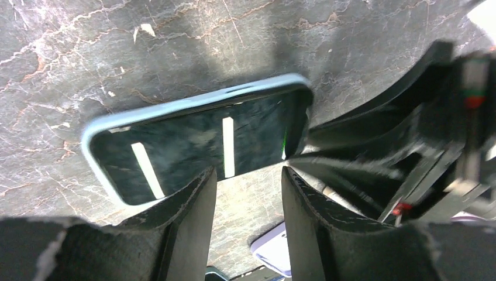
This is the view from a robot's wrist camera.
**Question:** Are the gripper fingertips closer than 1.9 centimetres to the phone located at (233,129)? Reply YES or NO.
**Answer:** NO.

